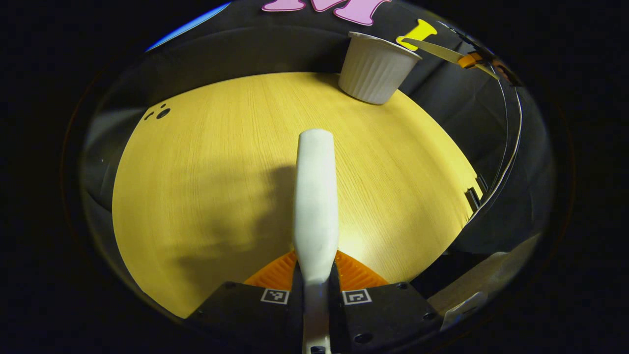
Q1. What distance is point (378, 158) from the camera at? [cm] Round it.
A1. Approximately 24cm.

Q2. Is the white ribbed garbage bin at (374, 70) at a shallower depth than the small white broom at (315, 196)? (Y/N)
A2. N

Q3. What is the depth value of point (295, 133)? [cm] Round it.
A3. That's 23cm.

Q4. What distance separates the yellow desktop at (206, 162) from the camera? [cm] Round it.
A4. Roughly 18cm from the viewpoint.

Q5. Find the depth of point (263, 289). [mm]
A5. 63mm, roughly.

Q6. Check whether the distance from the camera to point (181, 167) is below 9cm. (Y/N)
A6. N

